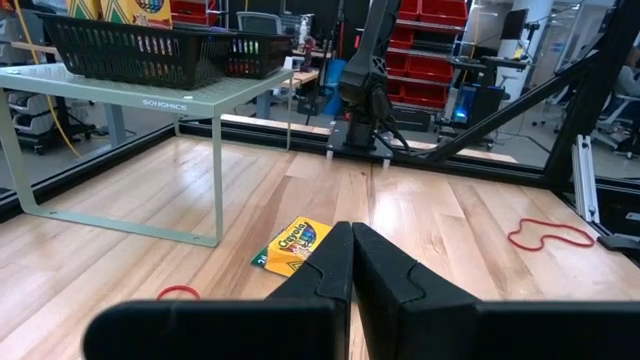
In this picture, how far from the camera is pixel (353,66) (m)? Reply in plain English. Pixel (353,66) sits 0.561 m from the camera.
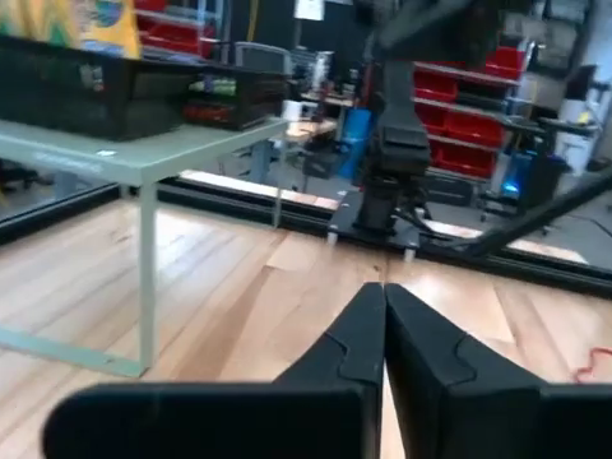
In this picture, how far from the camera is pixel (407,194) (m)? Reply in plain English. Pixel (407,194) sits 0.553 m from the camera.
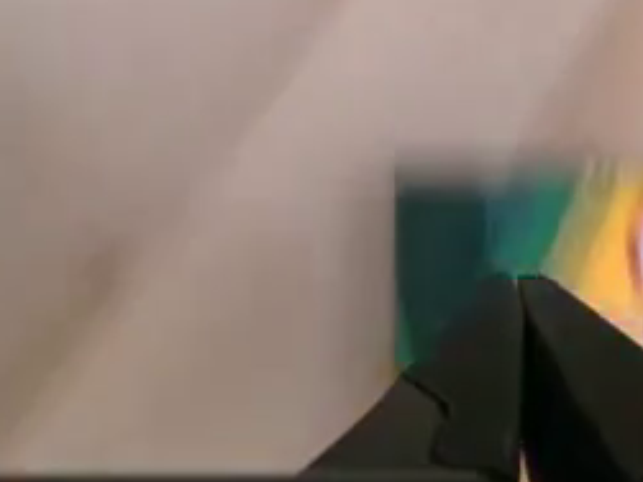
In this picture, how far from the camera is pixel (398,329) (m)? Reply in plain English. Pixel (398,329) sits 0.147 m from the camera.
